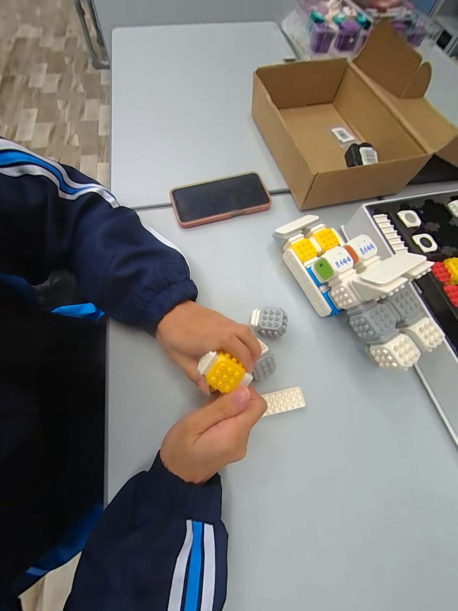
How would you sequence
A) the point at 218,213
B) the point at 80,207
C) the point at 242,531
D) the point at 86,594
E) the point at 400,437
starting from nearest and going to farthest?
the point at 86,594 → the point at 242,531 → the point at 400,437 → the point at 80,207 → the point at 218,213

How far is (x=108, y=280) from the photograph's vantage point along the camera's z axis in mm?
250

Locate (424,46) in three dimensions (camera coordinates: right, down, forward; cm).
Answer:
(50.3, -66.9, 52.6)

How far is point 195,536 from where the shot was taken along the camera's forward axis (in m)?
0.177

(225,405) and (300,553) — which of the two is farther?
(300,553)

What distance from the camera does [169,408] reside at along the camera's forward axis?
25.6 cm

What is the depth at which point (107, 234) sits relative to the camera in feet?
0.864

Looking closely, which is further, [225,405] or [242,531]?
[242,531]

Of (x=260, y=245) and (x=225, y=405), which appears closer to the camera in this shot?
(x=225, y=405)

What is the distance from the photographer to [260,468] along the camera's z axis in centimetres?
23.2

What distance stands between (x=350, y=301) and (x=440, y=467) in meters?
0.221

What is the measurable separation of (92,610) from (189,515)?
3.55 inches

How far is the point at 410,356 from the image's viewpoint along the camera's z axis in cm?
21.7

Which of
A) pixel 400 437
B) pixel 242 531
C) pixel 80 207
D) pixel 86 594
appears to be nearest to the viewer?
pixel 86 594

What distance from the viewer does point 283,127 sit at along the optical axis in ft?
1.120

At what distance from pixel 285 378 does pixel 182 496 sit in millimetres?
162

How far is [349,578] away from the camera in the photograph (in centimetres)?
20.6

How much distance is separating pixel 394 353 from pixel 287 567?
25.3 cm

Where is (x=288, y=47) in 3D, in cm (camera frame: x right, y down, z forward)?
(16.4, -71.7, 56.6)

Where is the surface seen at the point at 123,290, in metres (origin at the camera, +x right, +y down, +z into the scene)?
(-0.128, -0.018, 0.248)

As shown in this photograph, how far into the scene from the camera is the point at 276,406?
24.8 centimetres

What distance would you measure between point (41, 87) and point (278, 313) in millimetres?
2350

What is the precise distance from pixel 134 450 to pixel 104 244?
248 millimetres
